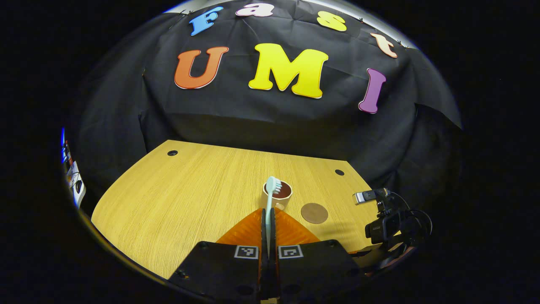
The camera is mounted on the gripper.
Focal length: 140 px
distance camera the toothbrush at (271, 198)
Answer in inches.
6.0
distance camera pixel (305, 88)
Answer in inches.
20.1
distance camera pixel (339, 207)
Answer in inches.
13.9
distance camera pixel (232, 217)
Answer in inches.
11.2
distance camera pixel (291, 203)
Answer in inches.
14.2
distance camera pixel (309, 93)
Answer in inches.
20.6
